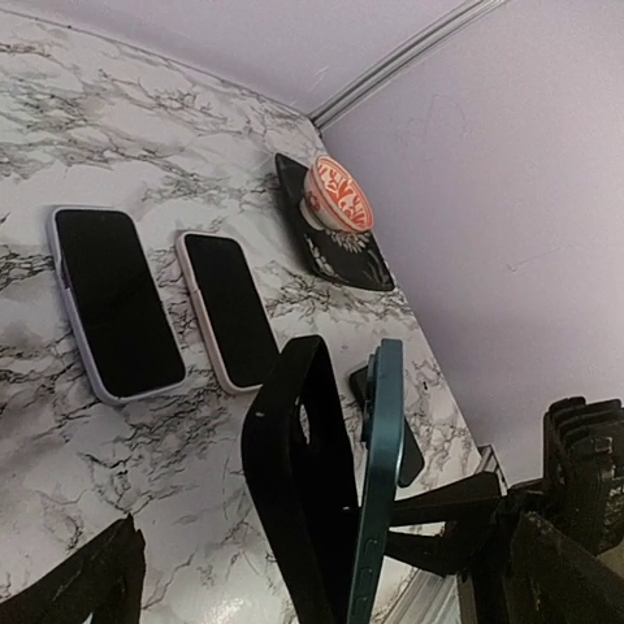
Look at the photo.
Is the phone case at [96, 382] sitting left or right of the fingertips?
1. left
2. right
1
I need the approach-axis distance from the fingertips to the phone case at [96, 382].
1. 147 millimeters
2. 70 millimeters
1
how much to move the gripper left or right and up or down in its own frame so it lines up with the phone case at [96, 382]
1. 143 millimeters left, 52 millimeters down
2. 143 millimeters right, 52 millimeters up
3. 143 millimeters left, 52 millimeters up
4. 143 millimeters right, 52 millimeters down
1
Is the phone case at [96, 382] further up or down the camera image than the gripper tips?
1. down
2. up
2
